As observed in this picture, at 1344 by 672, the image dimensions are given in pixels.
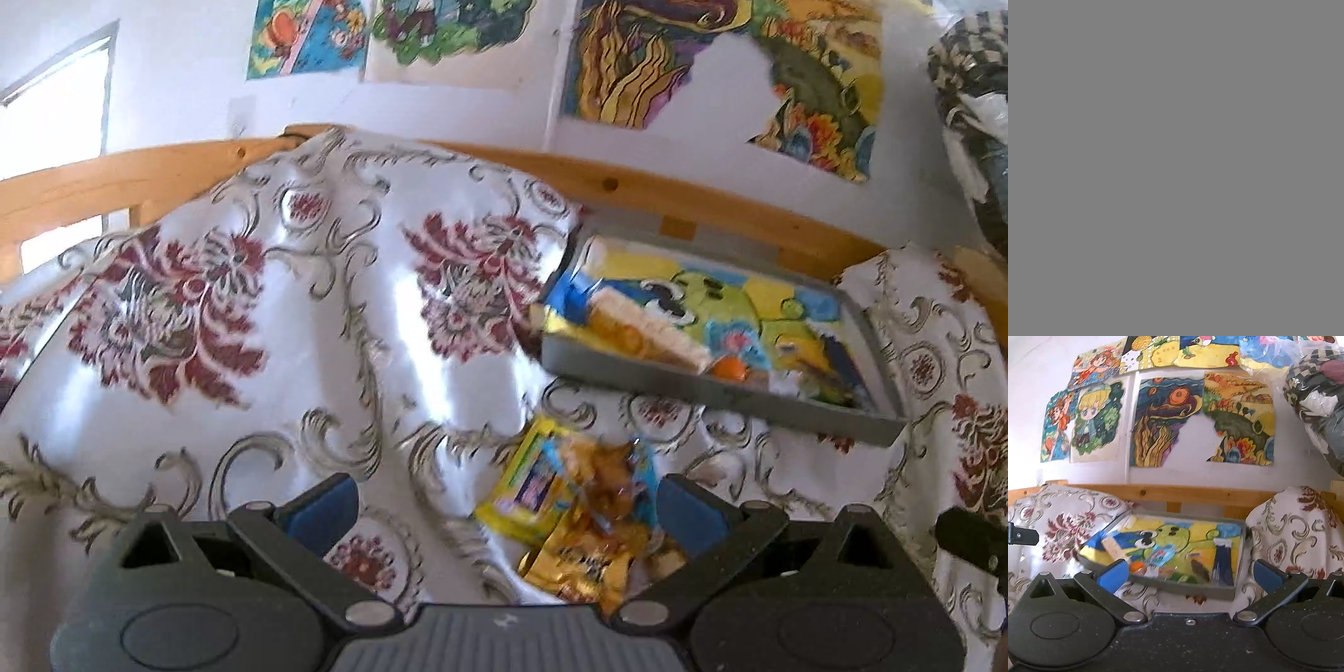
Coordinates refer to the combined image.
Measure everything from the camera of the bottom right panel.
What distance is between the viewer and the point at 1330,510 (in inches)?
14.30

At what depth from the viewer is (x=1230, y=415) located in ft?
2.062

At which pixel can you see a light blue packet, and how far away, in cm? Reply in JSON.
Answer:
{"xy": [1161, 556], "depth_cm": 39.9}

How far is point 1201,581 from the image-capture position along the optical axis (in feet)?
1.105

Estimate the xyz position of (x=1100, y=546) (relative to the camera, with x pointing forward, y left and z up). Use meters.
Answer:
(0.462, 0.196, -0.106)

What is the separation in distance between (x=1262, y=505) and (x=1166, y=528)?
28.3 cm

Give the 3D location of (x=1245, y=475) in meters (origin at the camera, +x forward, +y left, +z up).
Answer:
(0.652, -0.246, 0.104)

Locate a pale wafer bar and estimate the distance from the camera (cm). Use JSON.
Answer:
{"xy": [1114, 547], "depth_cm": 41.8}

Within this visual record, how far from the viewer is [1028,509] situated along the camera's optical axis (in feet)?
1.565

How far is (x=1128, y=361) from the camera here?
661mm

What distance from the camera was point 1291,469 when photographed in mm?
610

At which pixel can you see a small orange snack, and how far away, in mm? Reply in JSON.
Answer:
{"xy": [1136, 566], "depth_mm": 353}

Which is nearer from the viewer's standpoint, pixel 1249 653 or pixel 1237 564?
pixel 1249 653

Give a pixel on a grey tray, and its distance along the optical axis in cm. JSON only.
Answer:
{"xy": [1186, 585], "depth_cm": 30.5}

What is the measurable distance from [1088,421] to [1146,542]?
2.030ft

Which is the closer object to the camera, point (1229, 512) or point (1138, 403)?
point (1229, 512)

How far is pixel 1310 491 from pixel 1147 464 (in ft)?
1.846

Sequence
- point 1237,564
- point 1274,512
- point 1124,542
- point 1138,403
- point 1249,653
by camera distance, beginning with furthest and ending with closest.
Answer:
point 1138,403, point 1124,542, point 1274,512, point 1237,564, point 1249,653

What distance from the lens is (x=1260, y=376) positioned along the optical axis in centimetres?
57.9

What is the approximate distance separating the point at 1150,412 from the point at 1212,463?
0.311 metres

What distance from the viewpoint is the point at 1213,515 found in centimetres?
62.7

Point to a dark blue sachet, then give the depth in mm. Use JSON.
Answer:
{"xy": [1222, 561], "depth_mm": 377}
